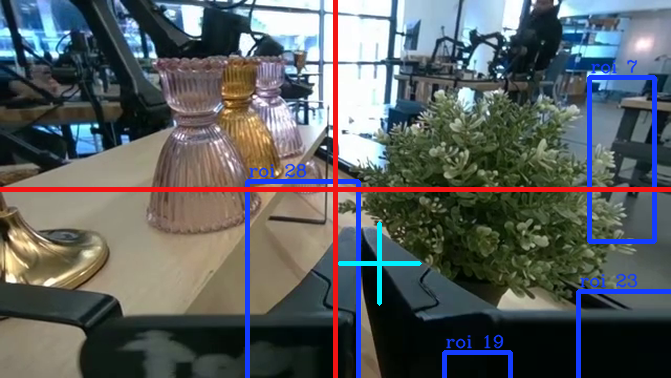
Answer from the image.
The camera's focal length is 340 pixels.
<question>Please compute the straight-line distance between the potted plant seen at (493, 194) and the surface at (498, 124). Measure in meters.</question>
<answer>0.06 metres</answer>
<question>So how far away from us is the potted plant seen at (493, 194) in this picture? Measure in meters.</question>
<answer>0.22 metres</answer>
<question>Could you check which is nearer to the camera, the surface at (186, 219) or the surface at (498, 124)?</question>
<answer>the surface at (186, 219)</answer>
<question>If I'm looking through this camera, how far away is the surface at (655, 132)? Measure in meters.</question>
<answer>2.16 metres</answer>
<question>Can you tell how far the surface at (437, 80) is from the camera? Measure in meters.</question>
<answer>3.17 metres</answer>
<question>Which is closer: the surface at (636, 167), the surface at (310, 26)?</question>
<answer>the surface at (636, 167)</answer>
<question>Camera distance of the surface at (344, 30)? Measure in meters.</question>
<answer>4.16 metres</answer>
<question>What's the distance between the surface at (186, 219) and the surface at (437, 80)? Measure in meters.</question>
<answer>3.32 metres</answer>
